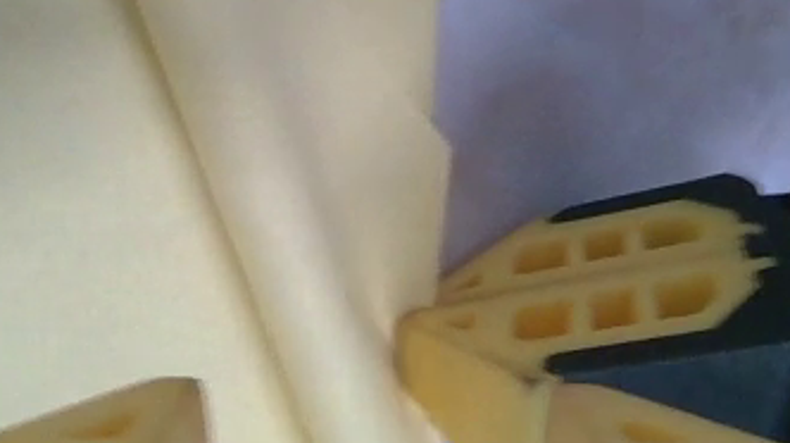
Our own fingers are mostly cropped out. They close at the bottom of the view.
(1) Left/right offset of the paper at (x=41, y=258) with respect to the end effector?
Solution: Left by 0.047 metres.
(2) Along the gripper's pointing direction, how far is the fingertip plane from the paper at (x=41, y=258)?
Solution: 0.039 metres.
